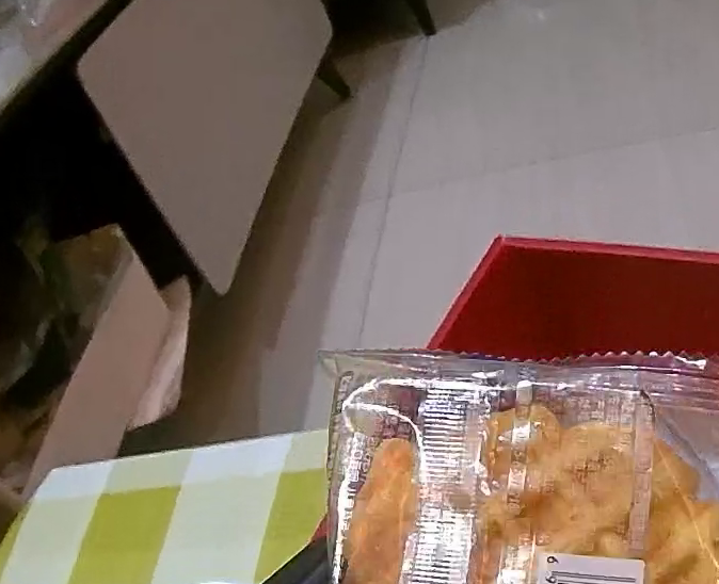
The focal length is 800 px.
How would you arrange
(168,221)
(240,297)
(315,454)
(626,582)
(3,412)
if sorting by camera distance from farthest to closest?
(240,297) → (168,221) → (3,412) → (315,454) → (626,582)

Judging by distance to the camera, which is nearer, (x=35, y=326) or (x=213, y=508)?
(x=213, y=508)

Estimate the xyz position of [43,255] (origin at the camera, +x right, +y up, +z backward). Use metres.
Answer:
(-0.268, 0.035, -0.635)

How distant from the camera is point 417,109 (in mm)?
1118

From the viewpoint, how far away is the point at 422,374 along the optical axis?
5.60 inches

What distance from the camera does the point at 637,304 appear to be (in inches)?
10.62

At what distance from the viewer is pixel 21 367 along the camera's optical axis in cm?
59.2

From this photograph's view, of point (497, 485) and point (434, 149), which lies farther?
point (434, 149)

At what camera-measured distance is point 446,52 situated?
1.222 m

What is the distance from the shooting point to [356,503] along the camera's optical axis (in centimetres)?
13.4

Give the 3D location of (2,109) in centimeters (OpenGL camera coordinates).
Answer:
(-25.6, 12.9, -51.4)

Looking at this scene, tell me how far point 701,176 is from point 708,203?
0.047m

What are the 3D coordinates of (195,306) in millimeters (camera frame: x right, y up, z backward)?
(-156, -11, -749)

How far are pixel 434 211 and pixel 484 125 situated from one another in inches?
7.03

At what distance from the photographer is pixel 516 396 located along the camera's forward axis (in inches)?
5.28

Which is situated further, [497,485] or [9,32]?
[9,32]

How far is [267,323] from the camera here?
34.73 inches

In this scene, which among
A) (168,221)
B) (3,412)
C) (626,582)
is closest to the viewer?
(626,582)

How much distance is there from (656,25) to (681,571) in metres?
1.109

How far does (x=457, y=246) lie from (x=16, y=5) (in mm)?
641

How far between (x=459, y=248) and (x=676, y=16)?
1.828ft

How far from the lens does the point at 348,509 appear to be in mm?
134

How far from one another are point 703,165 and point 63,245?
2.101 feet
